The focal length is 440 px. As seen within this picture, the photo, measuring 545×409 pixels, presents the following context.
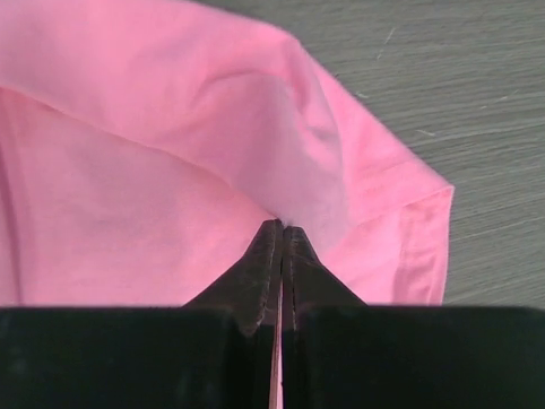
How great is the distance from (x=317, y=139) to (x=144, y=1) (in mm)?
103

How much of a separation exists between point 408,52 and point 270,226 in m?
0.167

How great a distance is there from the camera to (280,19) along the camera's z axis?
231 mm

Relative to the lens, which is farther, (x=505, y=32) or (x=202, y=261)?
(x=505, y=32)

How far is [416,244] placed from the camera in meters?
0.267

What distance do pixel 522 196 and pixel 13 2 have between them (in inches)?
11.92

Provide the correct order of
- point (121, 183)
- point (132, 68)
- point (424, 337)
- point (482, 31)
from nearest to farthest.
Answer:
point (424, 337), point (132, 68), point (121, 183), point (482, 31)

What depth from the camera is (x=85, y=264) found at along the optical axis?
0.224 m

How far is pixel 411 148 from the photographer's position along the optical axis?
26.1 centimetres

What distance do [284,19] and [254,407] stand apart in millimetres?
211

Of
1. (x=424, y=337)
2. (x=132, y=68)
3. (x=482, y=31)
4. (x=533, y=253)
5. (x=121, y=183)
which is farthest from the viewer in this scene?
(x=533, y=253)

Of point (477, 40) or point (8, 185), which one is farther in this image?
point (477, 40)

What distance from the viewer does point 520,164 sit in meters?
0.282

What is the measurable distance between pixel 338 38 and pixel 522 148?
0.474 ft

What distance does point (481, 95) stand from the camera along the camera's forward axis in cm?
26.7

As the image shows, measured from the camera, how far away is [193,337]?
0.112 feet

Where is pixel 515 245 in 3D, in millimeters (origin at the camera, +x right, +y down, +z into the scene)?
(163, 28, 291)

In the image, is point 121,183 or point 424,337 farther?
point 121,183

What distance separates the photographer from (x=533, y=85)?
0.902 ft

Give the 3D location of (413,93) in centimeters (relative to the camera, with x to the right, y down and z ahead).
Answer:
(8.3, -6.6, 25.6)

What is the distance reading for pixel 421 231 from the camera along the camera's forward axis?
0.266m

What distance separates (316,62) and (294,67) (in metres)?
0.022

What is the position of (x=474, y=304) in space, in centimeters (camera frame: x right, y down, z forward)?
(13.4, 6.6, 29.0)
